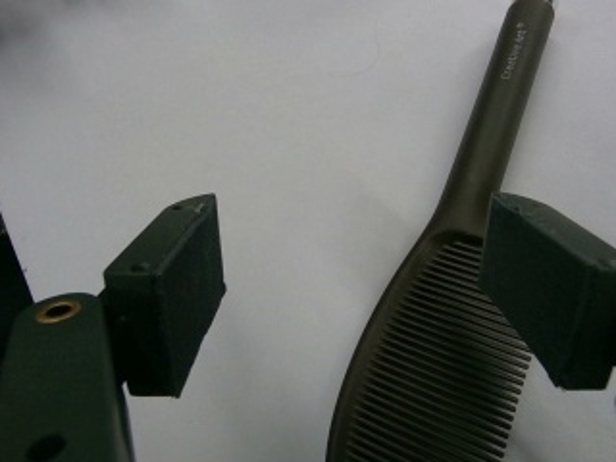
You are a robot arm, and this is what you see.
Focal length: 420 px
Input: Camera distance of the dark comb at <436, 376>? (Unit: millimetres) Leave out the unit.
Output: 126
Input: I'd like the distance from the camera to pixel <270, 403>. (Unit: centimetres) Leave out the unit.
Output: 14.6
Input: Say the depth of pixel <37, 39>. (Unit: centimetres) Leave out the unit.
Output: 31.5
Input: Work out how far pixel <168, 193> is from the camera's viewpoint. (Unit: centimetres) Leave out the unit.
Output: 20.5
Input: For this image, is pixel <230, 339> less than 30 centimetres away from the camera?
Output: Yep.
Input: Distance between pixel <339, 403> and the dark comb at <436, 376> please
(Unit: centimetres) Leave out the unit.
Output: 3.1
